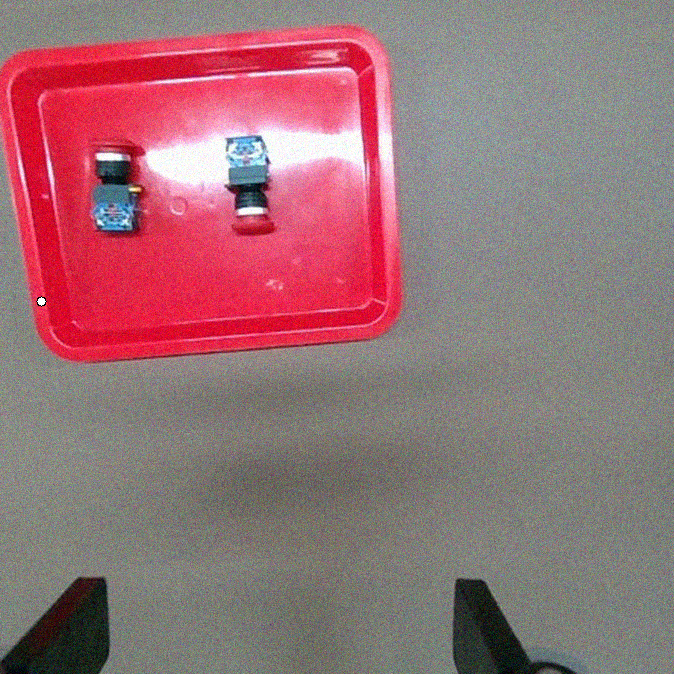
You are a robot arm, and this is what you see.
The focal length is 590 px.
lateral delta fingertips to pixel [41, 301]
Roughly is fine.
left: 238 millimetres
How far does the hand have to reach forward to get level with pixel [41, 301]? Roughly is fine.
365 millimetres
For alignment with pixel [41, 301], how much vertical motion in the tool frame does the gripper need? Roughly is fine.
up: 91 millimetres
